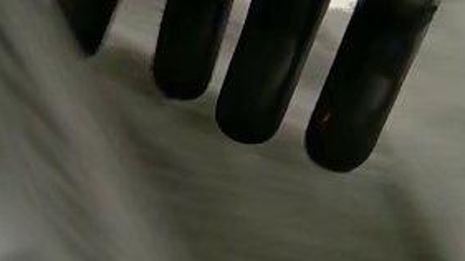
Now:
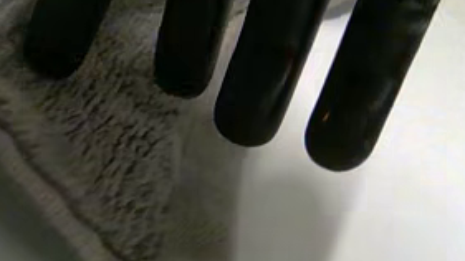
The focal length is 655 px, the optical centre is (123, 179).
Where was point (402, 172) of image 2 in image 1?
out of view
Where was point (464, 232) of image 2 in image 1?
out of view
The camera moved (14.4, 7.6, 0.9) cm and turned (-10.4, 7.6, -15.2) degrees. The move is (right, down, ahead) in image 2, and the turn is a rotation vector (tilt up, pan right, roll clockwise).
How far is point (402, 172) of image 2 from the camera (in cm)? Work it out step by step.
Same point in image 1: out of view, so can't triangulate
Depth ~ 35.5 cm
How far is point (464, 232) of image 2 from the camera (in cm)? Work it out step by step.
Same point in image 1: out of view, so can't triangulate
Depth ~ 33.9 cm
